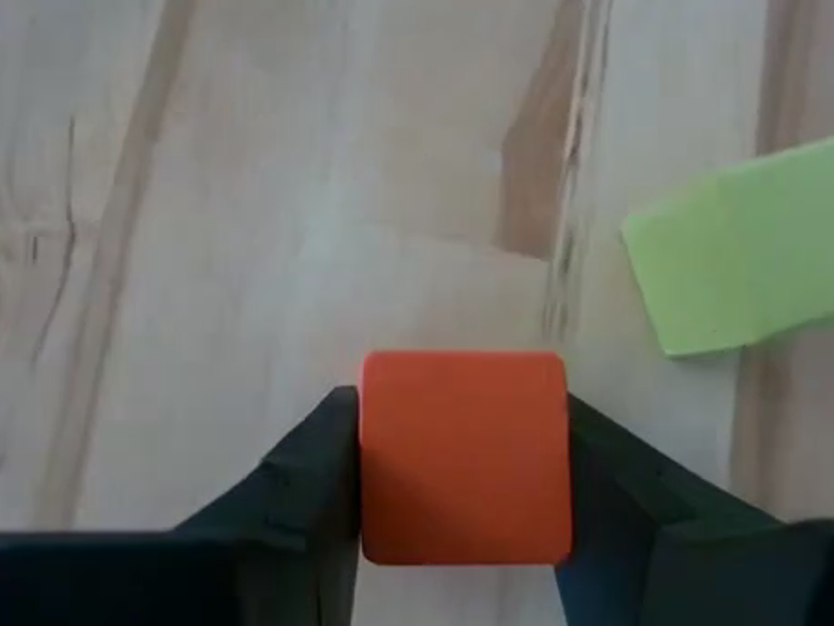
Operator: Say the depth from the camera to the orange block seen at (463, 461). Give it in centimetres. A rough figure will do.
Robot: Around 8 centimetres.
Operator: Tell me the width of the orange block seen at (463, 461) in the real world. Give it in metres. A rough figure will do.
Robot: About 0.03 metres.
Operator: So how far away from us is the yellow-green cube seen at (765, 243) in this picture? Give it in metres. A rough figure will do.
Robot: I'd estimate 0.10 metres.
